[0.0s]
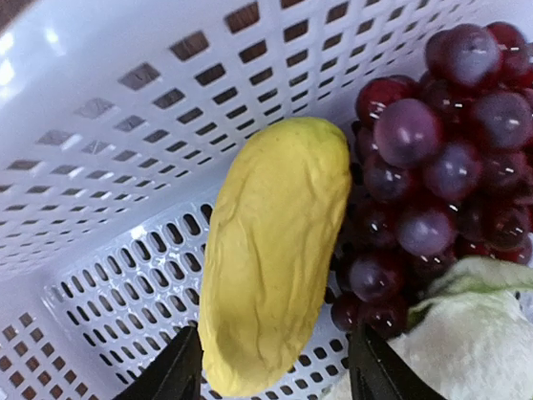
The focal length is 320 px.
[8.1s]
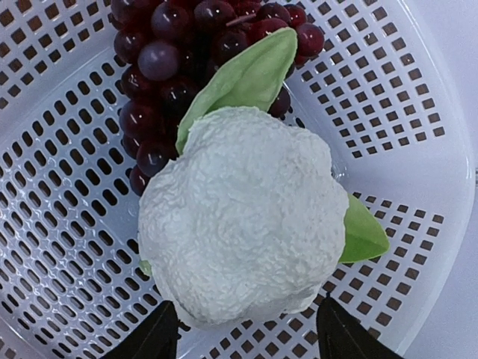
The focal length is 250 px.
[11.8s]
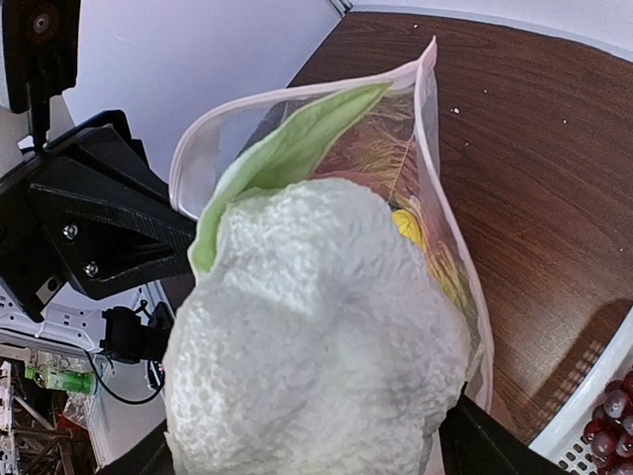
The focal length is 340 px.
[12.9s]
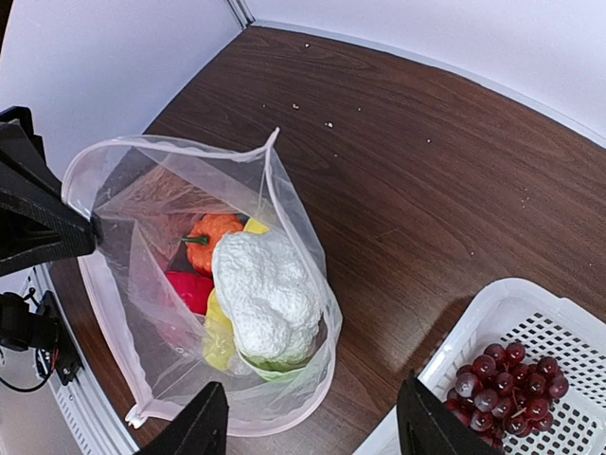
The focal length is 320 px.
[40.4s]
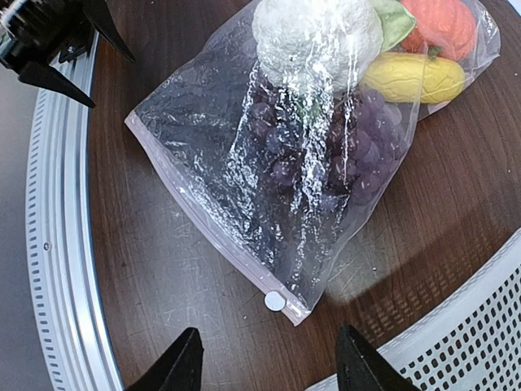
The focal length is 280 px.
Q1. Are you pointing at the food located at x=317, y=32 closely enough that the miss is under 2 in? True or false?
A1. false

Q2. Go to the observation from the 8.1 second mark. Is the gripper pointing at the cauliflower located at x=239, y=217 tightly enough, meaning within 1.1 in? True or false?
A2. false

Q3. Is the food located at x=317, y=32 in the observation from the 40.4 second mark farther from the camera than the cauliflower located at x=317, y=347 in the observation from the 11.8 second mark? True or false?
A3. true

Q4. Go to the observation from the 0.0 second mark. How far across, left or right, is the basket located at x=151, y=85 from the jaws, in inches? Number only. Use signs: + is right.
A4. -0.9

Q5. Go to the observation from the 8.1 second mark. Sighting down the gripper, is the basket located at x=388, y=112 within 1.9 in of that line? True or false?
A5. false

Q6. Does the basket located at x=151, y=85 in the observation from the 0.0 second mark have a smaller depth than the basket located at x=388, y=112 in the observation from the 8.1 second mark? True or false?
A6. true

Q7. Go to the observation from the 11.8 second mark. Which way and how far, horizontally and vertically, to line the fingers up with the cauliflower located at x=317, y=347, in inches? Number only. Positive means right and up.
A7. -0.1, 1.5

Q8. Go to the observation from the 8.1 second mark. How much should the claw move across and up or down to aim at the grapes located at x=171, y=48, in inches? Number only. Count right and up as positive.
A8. -1.3, 3.9

